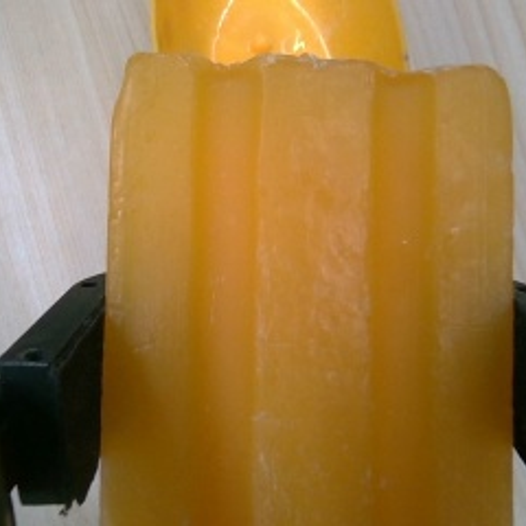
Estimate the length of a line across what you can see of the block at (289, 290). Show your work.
True size ≈ 6.3 cm
Endpoints: (107, 289), (513, 292)
Size in the image = sqrt((513 - 107)^2 + (292 - 289)^2) = 406 px
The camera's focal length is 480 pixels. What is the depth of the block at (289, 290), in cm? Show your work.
Distance from the camera = focal length * true size / size in the image = 480 * 6.3 / 406 = 7.4 cm
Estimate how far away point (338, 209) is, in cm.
7.3
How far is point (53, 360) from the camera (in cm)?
6.4
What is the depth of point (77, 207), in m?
0.193
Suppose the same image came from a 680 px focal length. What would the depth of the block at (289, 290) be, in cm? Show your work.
Distance from the camera = focal length * true size / size in the image = 680 * 6.3 / 406 = 10.6 cm
